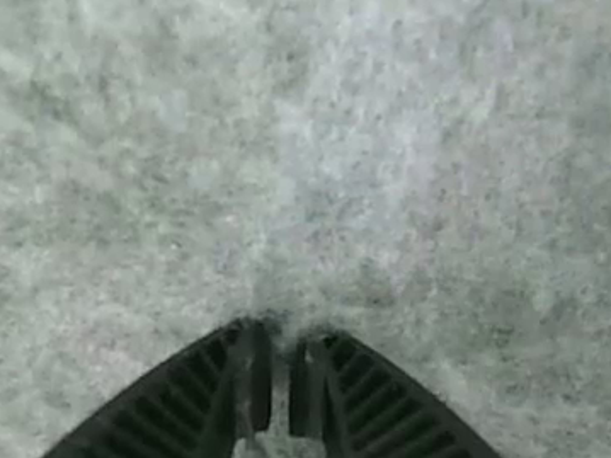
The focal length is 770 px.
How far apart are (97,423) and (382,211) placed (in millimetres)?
53

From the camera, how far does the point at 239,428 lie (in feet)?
0.373

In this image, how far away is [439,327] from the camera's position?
129 mm

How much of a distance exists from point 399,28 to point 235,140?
30 mm

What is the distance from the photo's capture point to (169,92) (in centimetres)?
11.5

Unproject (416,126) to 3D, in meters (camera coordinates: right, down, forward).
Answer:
(0.017, -0.016, 0.120)

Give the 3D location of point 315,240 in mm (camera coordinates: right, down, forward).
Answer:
(2, 2, 123)

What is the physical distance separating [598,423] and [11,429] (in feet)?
0.324

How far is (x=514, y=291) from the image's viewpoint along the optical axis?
0.128 m

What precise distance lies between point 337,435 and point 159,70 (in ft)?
0.191

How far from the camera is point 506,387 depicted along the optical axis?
0.132 metres

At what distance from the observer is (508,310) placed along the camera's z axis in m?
0.129

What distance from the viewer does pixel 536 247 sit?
12.6cm

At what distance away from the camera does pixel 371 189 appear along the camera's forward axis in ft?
0.400

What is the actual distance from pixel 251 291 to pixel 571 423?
61 mm

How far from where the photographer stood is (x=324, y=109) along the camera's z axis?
0.118 meters

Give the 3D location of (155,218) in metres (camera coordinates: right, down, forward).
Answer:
(-0.023, -0.002, 0.119)
